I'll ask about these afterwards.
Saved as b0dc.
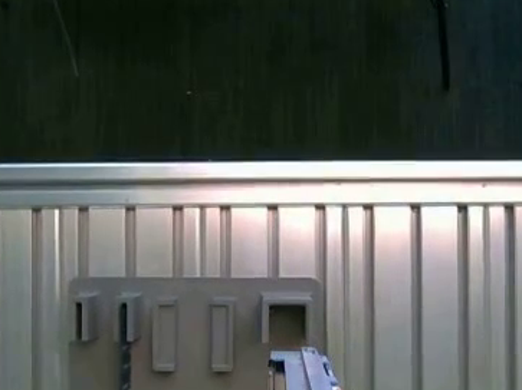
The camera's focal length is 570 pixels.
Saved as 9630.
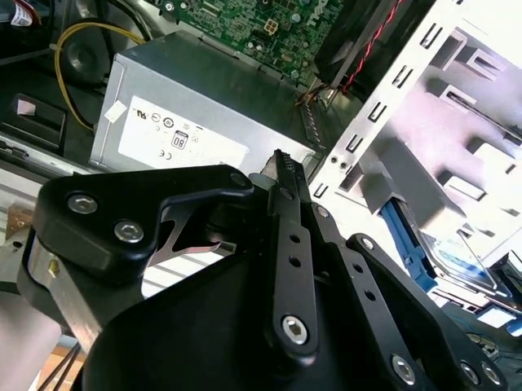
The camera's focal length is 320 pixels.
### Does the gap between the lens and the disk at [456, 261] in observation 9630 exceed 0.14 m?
yep

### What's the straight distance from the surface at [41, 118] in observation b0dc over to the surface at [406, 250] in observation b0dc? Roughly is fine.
1.1 m

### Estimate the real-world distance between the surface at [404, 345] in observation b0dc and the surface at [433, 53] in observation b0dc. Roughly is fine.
1.0 m

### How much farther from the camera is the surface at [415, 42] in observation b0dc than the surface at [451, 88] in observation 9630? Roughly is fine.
1.0 m

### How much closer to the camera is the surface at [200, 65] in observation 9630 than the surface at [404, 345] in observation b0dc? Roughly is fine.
0.2 m

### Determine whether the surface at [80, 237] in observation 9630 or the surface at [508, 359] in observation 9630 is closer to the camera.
the surface at [80, 237] in observation 9630

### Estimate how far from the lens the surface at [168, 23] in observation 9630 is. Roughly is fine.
0.3 m

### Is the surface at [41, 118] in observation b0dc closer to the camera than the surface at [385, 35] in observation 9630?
nope

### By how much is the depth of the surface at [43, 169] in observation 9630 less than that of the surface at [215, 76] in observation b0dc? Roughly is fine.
1.1 m

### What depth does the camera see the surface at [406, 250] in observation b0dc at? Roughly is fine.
0.5 m

